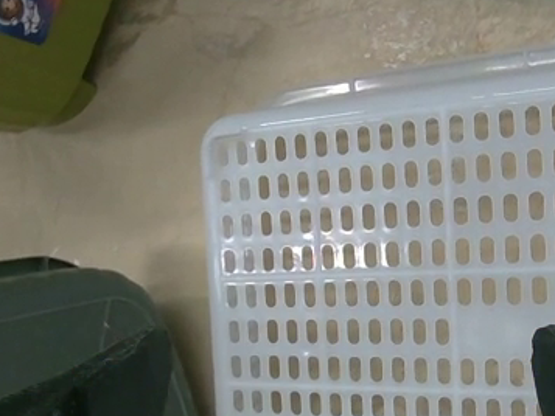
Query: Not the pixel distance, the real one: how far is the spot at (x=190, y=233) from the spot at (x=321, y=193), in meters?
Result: 0.172m or so.
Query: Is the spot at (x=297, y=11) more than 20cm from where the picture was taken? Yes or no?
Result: yes
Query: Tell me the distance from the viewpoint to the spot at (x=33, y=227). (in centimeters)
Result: About 47.6cm from the camera.
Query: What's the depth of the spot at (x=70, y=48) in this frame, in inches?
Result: About 16.0in.
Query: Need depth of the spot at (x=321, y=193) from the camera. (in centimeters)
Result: Looks like 25.8cm.
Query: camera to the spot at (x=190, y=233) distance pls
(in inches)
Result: Around 16.2in.
